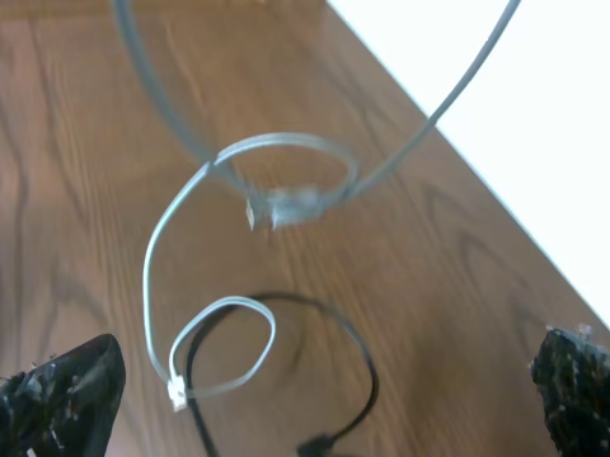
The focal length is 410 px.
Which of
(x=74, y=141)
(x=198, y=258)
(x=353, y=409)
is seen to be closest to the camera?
(x=353, y=409)

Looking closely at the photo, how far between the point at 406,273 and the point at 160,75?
1.543 feet

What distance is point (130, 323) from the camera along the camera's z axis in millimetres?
421

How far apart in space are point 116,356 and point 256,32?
0.75 meters

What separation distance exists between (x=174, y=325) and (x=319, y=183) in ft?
0.86

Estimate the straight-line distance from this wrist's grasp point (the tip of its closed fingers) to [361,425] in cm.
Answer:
34.6

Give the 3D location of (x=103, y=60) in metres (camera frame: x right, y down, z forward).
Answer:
(-0.306, -0.257, 0.636)

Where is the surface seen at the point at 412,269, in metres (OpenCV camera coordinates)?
(0.134, 0.051, 0.508)

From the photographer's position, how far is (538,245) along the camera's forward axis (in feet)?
1.85

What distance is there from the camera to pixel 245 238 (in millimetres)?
498

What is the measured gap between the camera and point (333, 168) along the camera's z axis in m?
0.58

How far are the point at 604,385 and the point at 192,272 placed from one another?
1.412 ft

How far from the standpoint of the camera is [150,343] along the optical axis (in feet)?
1.34

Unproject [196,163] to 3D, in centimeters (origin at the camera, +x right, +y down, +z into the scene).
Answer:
(-14.3, -8.7, 55.1)

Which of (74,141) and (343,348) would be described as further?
(74,141)

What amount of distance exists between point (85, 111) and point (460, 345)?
0.57 m

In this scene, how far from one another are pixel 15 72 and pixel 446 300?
663 millimetres

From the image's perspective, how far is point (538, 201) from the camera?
546 millimetres

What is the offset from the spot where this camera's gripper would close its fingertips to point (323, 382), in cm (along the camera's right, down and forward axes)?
(1.5, 12.1, 32.1)

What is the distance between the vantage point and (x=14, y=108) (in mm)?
555

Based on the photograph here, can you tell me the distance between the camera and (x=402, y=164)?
0.61 m

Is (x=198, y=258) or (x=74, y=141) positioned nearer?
(x=198, y=258)

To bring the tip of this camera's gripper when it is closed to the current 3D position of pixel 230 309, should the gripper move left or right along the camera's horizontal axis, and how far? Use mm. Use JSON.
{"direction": "left", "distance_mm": 83}

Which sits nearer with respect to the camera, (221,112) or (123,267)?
(123,267)

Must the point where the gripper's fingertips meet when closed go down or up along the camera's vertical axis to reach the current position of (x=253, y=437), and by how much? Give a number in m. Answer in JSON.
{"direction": "down", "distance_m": 0.157}

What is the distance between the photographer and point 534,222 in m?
0.56

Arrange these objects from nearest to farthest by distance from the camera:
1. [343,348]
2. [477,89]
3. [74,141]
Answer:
1. [343,348]
2. [74,141]
3. [477,89]
